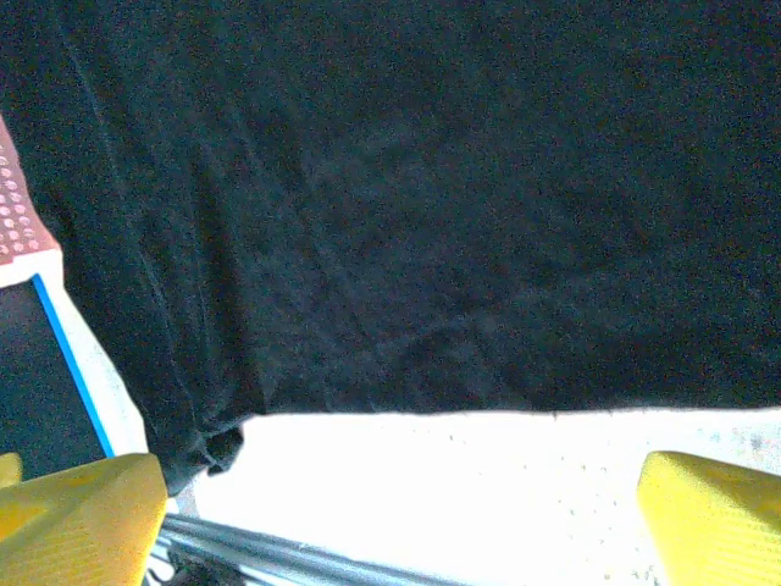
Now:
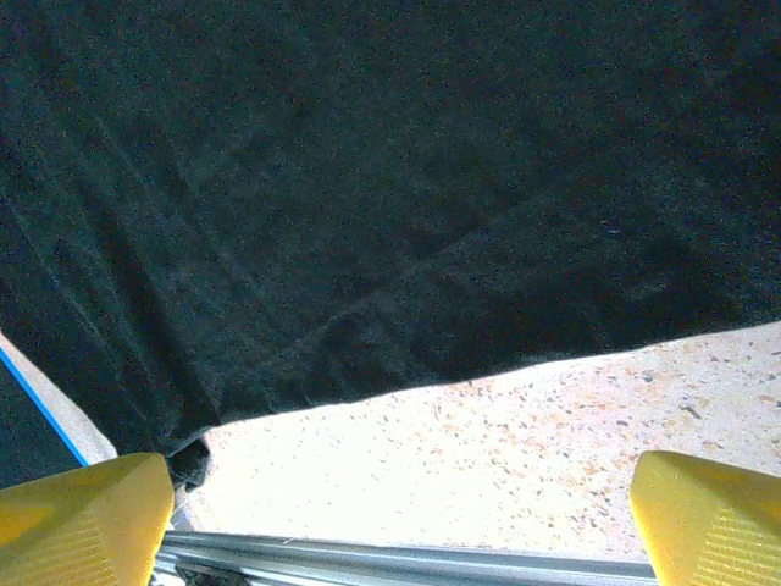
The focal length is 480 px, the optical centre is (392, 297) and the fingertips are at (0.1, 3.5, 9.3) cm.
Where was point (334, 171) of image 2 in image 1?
[468, 191]
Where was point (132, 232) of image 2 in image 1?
[231, 213]
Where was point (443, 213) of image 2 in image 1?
[573, 248]
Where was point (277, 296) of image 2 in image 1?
[370, 298]
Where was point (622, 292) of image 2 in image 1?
[750, 351]
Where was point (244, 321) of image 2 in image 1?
[325, 317]
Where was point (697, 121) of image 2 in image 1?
out of view
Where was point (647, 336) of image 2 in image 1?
[771, 398]
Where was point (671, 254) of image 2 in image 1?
out of view
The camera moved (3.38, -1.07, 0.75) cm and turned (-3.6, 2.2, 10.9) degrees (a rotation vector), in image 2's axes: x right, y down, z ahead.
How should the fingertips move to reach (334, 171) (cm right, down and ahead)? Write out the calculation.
In image 1: (468, 191)
Lens distortion: small
Corrected for the turn = (468, 191) rotated by (3.6, -2.2, -10.9) degrees = (426, 149)
Shift in x = 426 - 334 = 92 px
Pixels from centre = 426 - 392 = 34 px
Depth = (focal length * move right - pixels from centre * move ahead) / shift = (480 * 3.38 - 34 * 0.75) / 92 = (1622.4 - 25.5) / 92 = 1596.9 / 92 = 17.4 cm
Right of the camera = (x - centre x) * depth / focal length = (334 - 392) * 17.4 / 480 = -2.1 cm
Down from the camera = (y - centre y) * depth / focal length = (171 - 297) * 17.4 / 480 = -4.6 cm
From the fingertips = (right, down, depth) - fingertips = (-2.1, -4.6, 17.4) - (0.1, 3.5, 9.3) = (-2.2, -8.1, 8.1) cm
Would closing now pinch that exact spot? no
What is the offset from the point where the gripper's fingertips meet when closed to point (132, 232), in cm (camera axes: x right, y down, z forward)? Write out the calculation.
In image 1: (231, 213)
Lens distortion: small
Corrected for the turn = (231, 213) rotated by (3.6, -2.2, -10.9) degrees = (192, 215)
Shift in x = 192 - 132 = 60 px
Pixels from centre = 192 - 392 = -200 px
Depth = (focal length * move right - pixels from centre * move ahead) / shift = (480 * 3.38 - (-200) * 0.75) / 60 = (1622.4 - (-150)) / 60 = 1772.4 / 60 = 29.5 cm
Right of the camera ~ -16.2 cm
Down from the camera ~ -4.1 cm
From the fingertips = (right, down, depth) - fingertips = (-16.2, -4.1, 29.5) - (0.1, 3.5, 9.3) = (-16.3, -7.6, 20.2) cm
Would closing now pinch that exact spot? no
